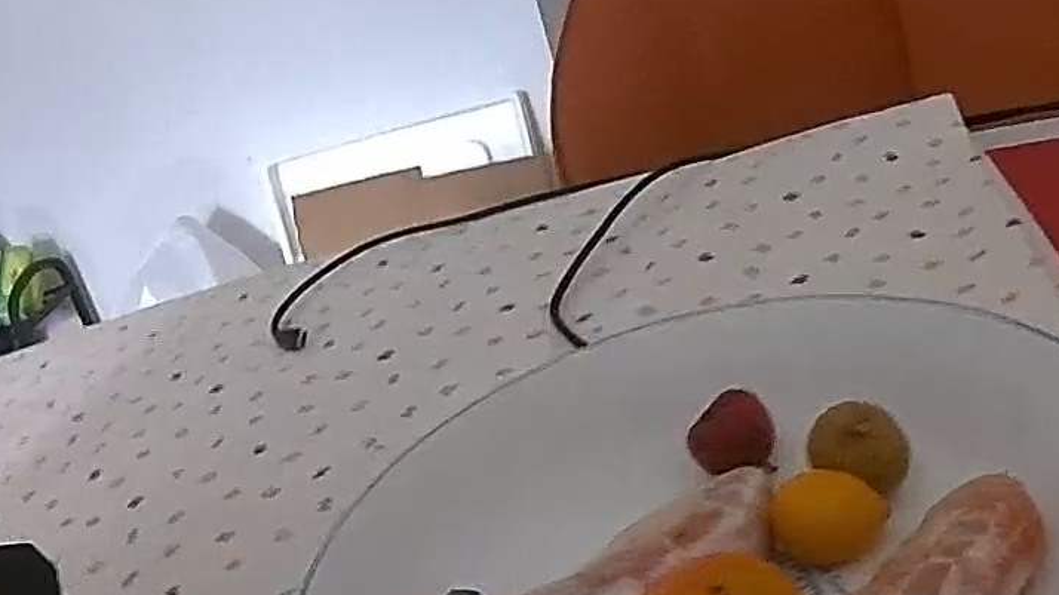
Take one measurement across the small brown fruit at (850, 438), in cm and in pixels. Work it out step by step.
Physical size ~ 2.7 cm
Opposite edges: (815, 423), (909, 463)
Size in pixels = sqrt((909 - 815)**2 + (463 - 423)**2) = 102 px
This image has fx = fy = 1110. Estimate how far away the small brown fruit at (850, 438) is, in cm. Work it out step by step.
Depth = focal length * physical size / size in pixels = 1110 * 2.7 / 102 = 29.4 cm
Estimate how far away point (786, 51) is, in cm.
73.1
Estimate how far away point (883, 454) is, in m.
0.283
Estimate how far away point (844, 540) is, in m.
0.266
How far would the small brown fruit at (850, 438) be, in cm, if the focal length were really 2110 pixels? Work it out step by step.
Depth = focal length * physical size / size in pixels = 2110 * 2.7 / 102 = 55.9 cm
